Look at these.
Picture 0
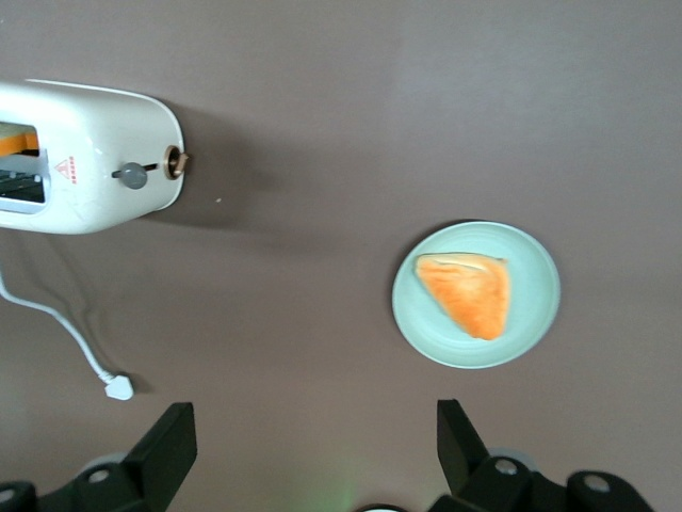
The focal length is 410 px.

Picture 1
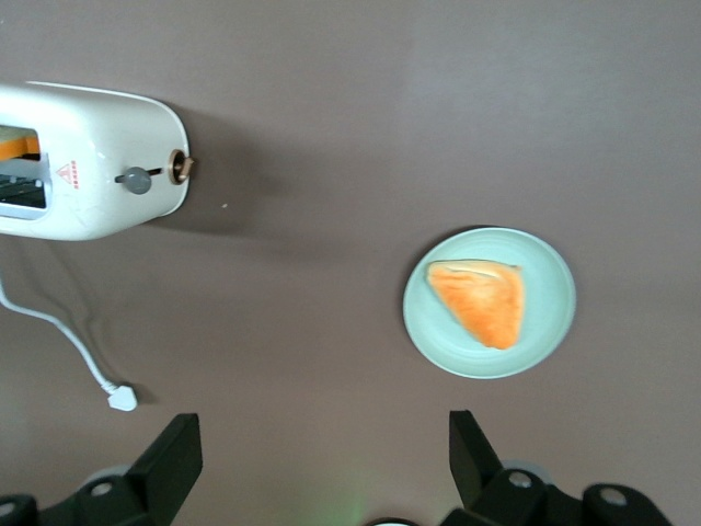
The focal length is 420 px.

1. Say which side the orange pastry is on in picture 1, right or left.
Right.
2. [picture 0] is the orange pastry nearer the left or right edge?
Right.
